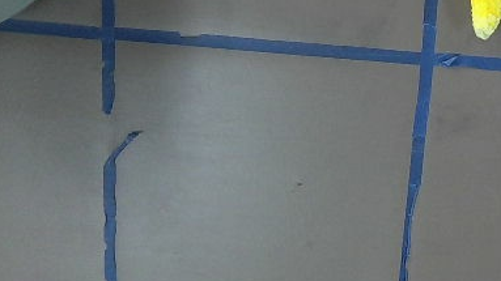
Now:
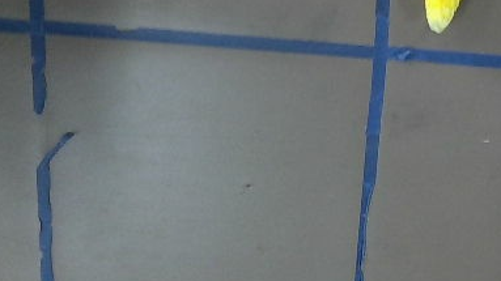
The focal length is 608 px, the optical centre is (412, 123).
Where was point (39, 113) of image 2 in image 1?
[108, 113]
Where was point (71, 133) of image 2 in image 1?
[136, 133]
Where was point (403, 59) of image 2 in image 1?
[449, 65]
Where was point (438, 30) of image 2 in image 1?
[484, 37]
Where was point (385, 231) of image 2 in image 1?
[429, 232]
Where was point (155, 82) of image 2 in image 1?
[214, 86]
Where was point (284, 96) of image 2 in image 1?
[335, 99]
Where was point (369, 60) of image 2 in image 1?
[416, 66]
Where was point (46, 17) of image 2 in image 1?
[116, 24]
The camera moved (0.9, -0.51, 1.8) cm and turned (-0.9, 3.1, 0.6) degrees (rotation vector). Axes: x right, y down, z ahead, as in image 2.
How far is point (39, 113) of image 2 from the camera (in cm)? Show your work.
In image 1: (108, 113)
Lens distortion: small
Corrected for the turn = (108, 113) rotated by (0.9, -3.1, -0.6) degrees = (65, 106)
Parallax in x = 65 - 39 = 26 px
Pixels from centre = 65 - 412 = -347 px
Depth = (focal length × move right - pixels from centre × move ahead) / parallax = (608 × 0.9 - (-347) × 1.8) / 26 = (547.2 - (-624.6)) / 26 = 1171.8 / 26 = 45.1 cm
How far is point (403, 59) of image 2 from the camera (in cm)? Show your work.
In image 1: (449, 65)
Lens distortion: small
Corrected for the turn = (449, 65) rotated by (0.9, -3.1, -0.6) degrees = (415, 55)
Parallax in x = 415 - 403 = 12 px
Pixels from centre = 415 - 412 = 3 px
Depth = (focal length × move right - pixels from centre × move ahead) / parallax = (608 × 0.9 - 3 × 1.8) / 12 = (547.2 - 5.4) / 12 = 541.8 / 12 = 45.1 cm
